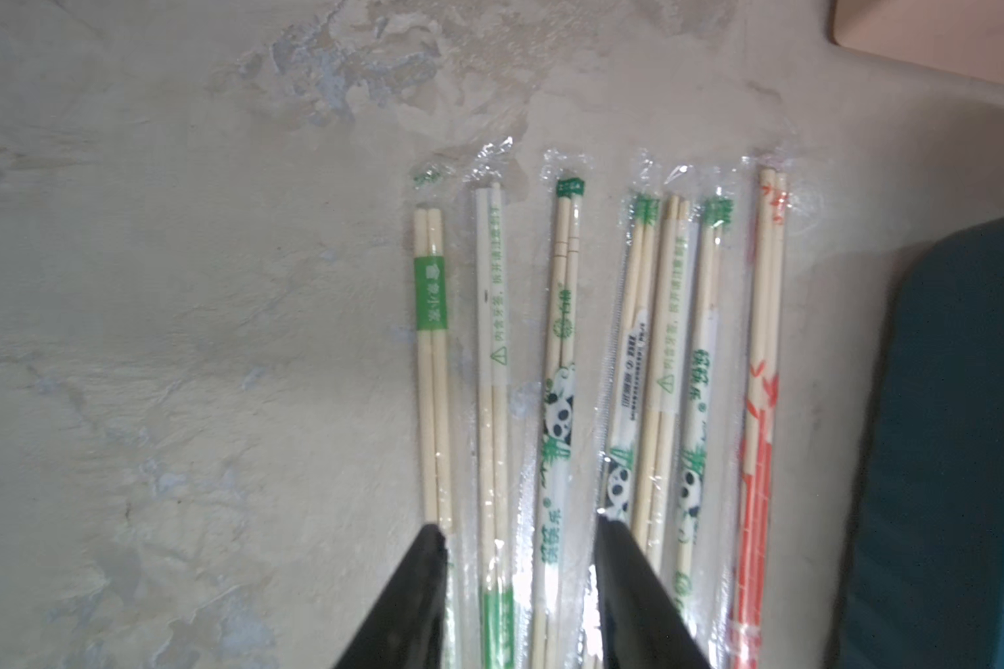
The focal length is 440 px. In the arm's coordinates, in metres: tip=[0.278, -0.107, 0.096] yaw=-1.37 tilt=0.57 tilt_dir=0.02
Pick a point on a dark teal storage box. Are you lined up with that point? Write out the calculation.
Dark teal storage box: at (936, 580)
Spot straight below the gripper: (506, 457)
Gap right in the image ≈ 0.132 m
Gap up in the image ≈ -0.029 m
Image right, in the arm's axes = (cos(yaw), sin(yaw)) = (cos(-1.37), sin(-1.37)) = (0.199, -0.980)
Image up, in the arm's axes = (-sin(yaw), cos(yaw)) = (0.980, 0.199)
Move = gap right × image right + gap up × image up = 0.132 × (0.199, -0.980) + (-0.029) × (0.980, 0.199) = (-0.002, -0.135) m
Target = tip + move = (0.278, -0.107) + (-0.002, -0.135) = (0.276, -0.242) m
Distance to move = √((-0.002)² + (-0.135)²) = 0.135 m
Lined up (within 0.02 m)? 0.135 ≥ 0.02, so no
